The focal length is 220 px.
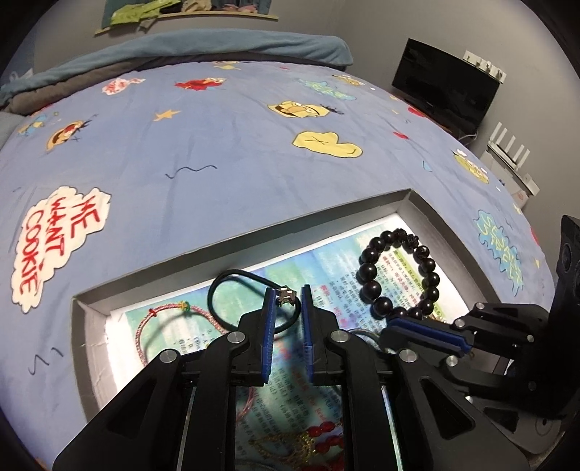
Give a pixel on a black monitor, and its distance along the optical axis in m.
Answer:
(446,83), 0.870 m

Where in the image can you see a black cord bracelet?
[232, 277]

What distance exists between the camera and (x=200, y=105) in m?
0.33

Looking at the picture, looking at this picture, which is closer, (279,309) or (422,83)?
(279,309)

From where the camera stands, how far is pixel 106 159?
20.4cm

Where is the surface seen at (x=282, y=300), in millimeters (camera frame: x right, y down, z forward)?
(-4, 36, 128)

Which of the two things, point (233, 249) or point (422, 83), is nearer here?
point (233, 249)

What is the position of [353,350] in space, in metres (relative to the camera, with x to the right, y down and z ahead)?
(0.022, 0.039, 0.069)

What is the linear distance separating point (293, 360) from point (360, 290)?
0.07 m

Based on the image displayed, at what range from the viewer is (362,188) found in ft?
0.78

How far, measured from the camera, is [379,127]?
39.4 cm

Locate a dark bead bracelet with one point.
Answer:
(395, 275)

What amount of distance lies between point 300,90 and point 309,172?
37.2 cm

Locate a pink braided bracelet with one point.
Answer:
(160, 315)

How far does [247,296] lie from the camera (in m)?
0.14

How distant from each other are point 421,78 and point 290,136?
146.5cm

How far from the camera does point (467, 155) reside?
477 mm

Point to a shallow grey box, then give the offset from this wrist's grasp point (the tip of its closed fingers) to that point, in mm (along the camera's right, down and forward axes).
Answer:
(326,214), offset (27, -53, 28)

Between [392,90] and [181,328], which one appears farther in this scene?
[392,90]

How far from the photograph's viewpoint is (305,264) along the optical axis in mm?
163

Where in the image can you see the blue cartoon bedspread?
(218, 145)

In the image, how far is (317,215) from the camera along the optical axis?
154 mm

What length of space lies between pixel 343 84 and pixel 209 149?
0.62m
